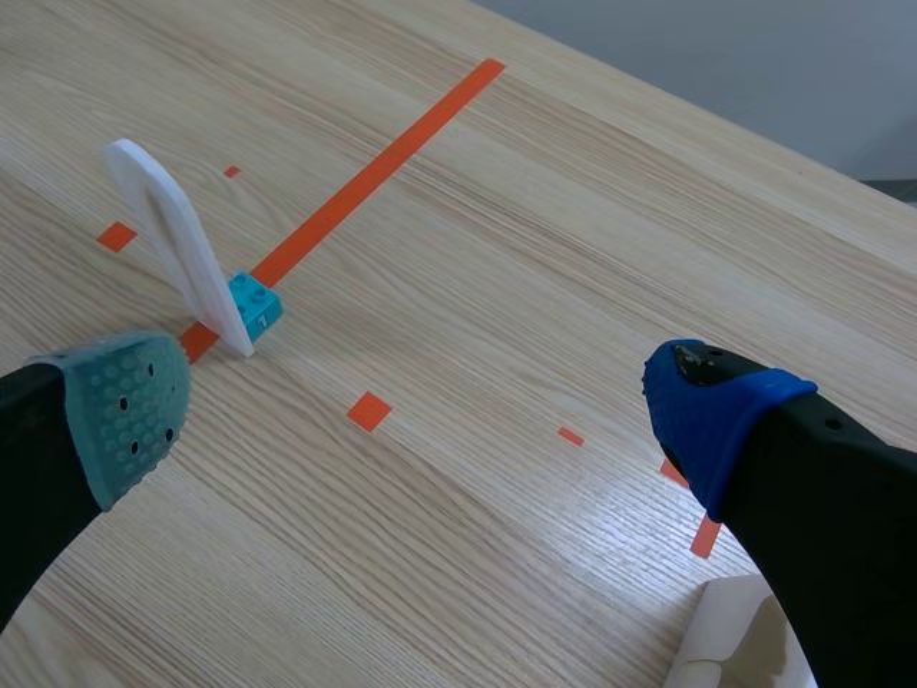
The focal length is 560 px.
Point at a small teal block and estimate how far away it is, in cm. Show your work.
Pixel: (257, 303)
Opposite edges: (246, 273), (268, 328)
Size in the image = √((268 − 246)² + (328 − 273)²) = 59 px
True size ≈ 3.6 cm
Depth = focal length × true size / size in the image = 560 × 3.6 / 59 = 34.2 cm
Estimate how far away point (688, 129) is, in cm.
47.3
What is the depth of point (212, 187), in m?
0.40
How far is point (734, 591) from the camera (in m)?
0.27
